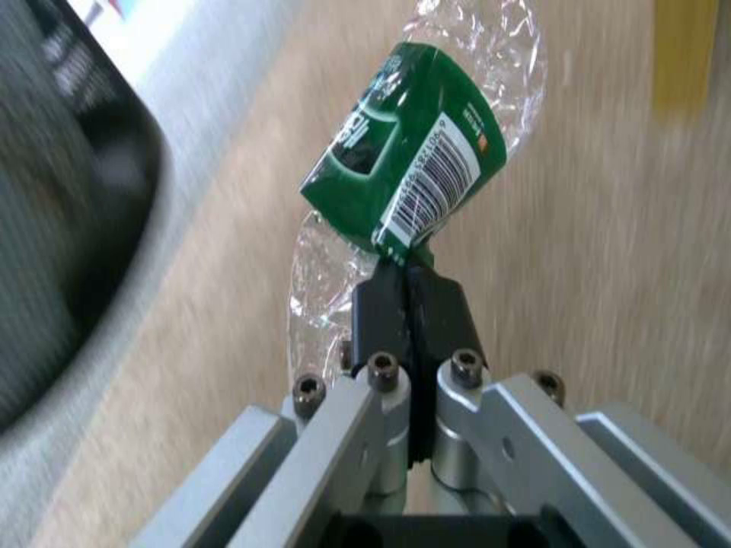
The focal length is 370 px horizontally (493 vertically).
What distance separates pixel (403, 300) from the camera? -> About 120 millimeters.
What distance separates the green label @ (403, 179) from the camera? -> About 130 millimeters.
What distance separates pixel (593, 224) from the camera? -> About 219 millimeters.
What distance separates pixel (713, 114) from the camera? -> About 204 millimeters.
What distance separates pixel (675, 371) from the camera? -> About 178 millimeters.
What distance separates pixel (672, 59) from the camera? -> About 207 millimeters.
